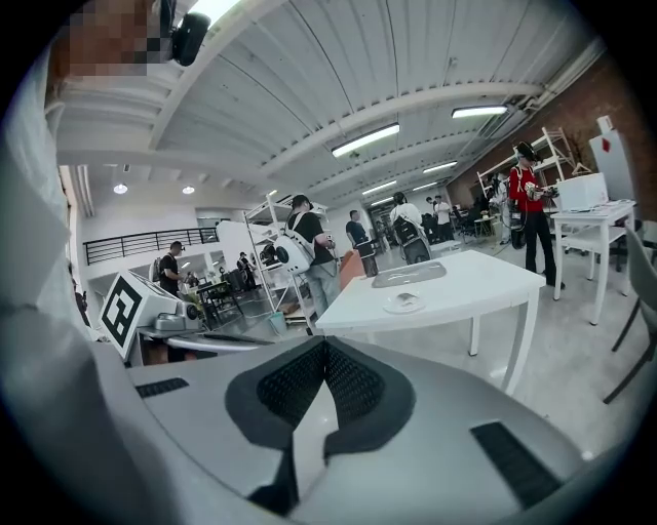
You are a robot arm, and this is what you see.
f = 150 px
1. Estimate the true distance between point (276, 272) and point (309, 319). A rough figure will do.
0.9 metres
2. distance camera point (276, 272)
A rough figure will do.
2.3 metres
3. Which would the camera see as farther away: point (293, 192) or point (282, 158)?
point (293, 192)
4. i need the depth for point (309, 319)
A rough figure will do.
2.1 metres
5. Tell me the distance from the viewpoint to point (354, 259). A rough figure will do.
2.2 metres
6. Is point (353, 136) more than 5 metres from where the picture was taken? Return a boolean.
false
